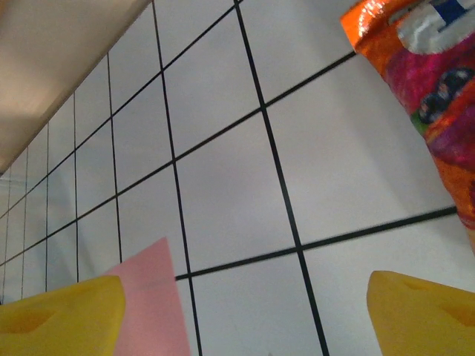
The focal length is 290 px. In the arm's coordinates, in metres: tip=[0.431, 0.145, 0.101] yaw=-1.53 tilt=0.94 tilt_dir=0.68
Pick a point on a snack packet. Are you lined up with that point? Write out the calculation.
Snack packet: pixel (418, 42)
Going straight down, the gripper lands at: (345, 272)
Error right in the picture ≈ 0.054 m
Error up in the picture ≈ 0.099 m
Picture right, in the arm's axes = (cos(yaw), sin(yaw)) = (cos(-1.53), sin(-1.53)) = (0.041, -0.999)
Picture up, in the arm's axes = (-sin(yaw), cos(yaw)) = (0.999, 0.041)
Move = error right · picture right + error up · picture up = 0.054 · (0.041, -0.999) + 0.099 · (0.999, 0.041) = (0.101, -0.050) m
New position = tip + move = (0.431, 0.145) + (0.101, -0.050) = (0.532, 0.095) m
Distance to move = √(0.101² + (-0.050)²) = 0.113 m
Lined up (within 0.02 m)? 0.113 ≥ 0.02, so no
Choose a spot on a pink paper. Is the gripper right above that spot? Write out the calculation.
Pink paper: pixel (152, 330)
Going straight down, the gripper lands at: (345, 272)
Error right in the picture ≈ -0.173 m
Error up in the picture ≈ -0.053 m
Picture right, in the arm's axes = (cos(yaw), sin(yaw)) = (cos(-1.53), sin(-1.53)) = (0.041, -0.999)
Picture up, in the arm's axes = (-sin(yaw), cos(yaw)) = (0.999, 0.041)
Move = error right · picture right + error up · picture up = -0.173 · (0.041, -0.999) + (-0.053) · (0.999, 0.041) = (-0.060, 0.171) m
New position = tip + move = (0.431, 0.145) + (-0.060, 0.171) = (0.371, 0.316) m
Distance to move = √((-0.060)² + 0.171²) = 0.181 m
Lined up (within 0.02 m)? 0.181 ≥ 0.02, so no
